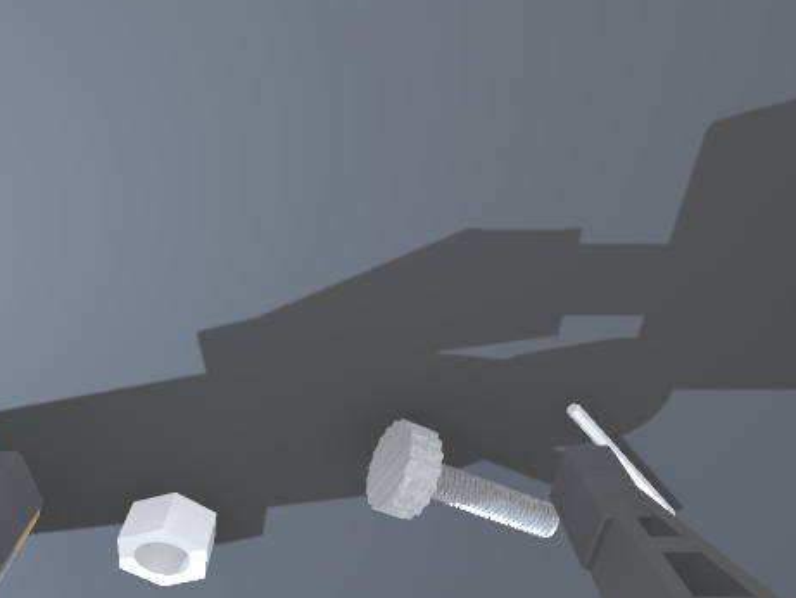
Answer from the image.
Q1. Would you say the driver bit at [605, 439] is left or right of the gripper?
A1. Right, as far as I can tell.

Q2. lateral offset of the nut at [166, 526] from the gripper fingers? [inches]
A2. I'd say 1.6 inches to the left.

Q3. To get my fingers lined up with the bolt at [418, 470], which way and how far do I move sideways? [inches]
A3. About 1.1 inches to the right.

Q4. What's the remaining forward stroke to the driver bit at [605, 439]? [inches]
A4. Approx. 1.1 inches.

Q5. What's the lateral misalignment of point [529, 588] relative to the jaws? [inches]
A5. 3.1 inches to the right, roughly.

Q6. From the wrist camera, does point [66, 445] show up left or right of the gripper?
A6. Left!

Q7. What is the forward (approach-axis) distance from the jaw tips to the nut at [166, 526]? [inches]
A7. Roughly 0.8 inches.

